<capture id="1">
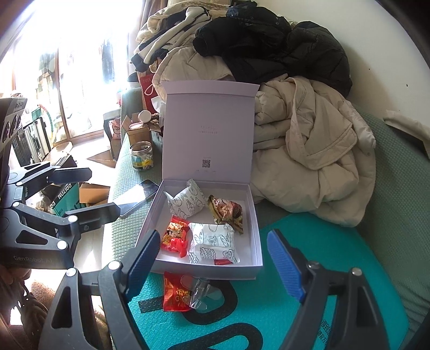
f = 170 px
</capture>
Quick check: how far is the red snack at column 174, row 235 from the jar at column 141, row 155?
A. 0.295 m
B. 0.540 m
A
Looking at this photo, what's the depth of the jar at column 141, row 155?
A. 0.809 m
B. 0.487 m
B
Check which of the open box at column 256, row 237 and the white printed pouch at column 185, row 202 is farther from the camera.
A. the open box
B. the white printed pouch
B
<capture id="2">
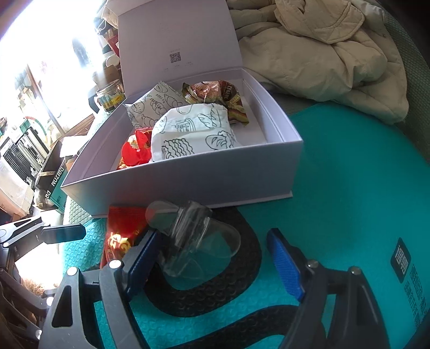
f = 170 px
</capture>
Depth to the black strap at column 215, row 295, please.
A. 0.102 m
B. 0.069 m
A
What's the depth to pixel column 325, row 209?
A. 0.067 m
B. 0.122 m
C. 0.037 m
B
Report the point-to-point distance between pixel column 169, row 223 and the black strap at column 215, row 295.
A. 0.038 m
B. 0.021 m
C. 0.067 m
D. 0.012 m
C
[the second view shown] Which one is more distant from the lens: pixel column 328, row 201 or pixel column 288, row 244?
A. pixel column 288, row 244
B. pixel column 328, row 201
B
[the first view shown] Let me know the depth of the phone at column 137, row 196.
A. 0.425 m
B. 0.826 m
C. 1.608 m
A
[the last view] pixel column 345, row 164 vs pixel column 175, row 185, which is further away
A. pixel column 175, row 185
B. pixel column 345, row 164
B
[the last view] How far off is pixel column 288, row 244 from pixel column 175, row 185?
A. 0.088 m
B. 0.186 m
A
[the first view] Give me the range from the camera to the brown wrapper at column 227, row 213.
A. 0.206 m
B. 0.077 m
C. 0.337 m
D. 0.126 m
C
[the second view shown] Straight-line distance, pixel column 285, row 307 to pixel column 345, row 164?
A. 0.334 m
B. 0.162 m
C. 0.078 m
B
